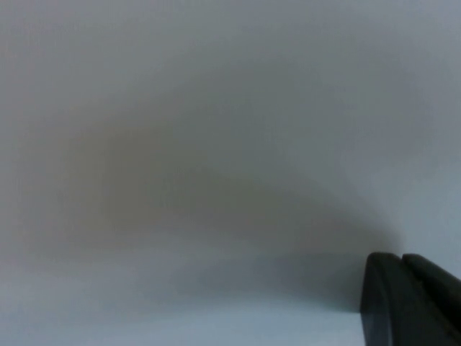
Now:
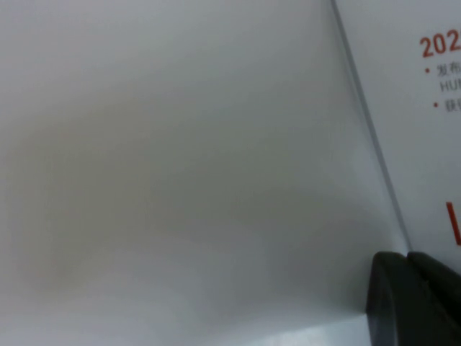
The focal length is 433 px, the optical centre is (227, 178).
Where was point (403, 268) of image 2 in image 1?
on the gripper
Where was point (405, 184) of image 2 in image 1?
out of view
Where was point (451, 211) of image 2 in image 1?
out of view
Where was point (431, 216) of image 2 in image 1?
out of view
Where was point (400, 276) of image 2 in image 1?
on the gripper
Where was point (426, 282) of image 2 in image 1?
on the gripper
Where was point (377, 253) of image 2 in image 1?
on the gripper
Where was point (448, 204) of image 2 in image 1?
out of view
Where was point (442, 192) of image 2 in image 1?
out of view
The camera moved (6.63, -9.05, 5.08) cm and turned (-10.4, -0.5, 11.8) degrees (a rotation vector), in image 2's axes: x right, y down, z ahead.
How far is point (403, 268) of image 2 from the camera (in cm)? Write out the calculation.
In image 1: it moves with the camera, so can't triangulate
Estimated depth ≈ 10.1 cm
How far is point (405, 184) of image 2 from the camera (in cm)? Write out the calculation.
In image 1: out of view, so can't triangulate
Estimated depth ≈ 12.9 cm
